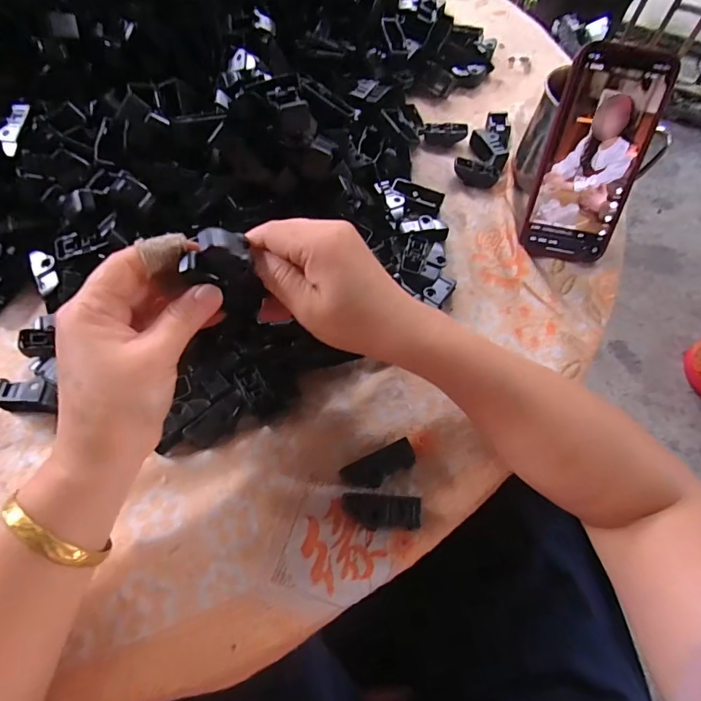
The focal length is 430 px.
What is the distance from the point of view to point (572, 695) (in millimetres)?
395

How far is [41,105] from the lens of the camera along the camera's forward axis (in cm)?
35.9

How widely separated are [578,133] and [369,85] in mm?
210

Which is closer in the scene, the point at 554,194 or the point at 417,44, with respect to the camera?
the point at 554,194

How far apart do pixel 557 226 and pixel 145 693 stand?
1.438 ft

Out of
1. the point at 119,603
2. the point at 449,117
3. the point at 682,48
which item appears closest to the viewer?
the point at 119,603

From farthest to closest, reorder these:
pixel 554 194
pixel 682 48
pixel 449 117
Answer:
pixel 682 48 → pixel 449 117 → pixel 554 194

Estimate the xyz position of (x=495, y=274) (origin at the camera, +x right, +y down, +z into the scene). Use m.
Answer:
(0.127, -0.066, 0.378)

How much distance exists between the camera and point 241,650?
24.5cm

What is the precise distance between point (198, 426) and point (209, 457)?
2.2cm

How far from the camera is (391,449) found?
283 mm

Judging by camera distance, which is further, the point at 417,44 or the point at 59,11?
the point at 417,44

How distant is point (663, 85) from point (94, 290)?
404mm

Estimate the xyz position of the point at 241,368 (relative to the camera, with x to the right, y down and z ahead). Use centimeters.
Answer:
(-8.0, 1.3, 31.5)

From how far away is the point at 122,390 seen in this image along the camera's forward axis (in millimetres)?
207

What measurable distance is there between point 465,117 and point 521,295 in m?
0.236

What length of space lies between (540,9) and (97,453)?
169.7 centimetres

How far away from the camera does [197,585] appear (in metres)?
0.259

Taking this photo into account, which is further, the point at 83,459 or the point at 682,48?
the point at 682,48

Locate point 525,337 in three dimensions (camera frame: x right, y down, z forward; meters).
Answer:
(0.143, -0.011, 0.352)

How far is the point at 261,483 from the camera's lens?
28.4cm

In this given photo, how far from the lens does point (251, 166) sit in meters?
0.308

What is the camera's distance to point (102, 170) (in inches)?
12.33
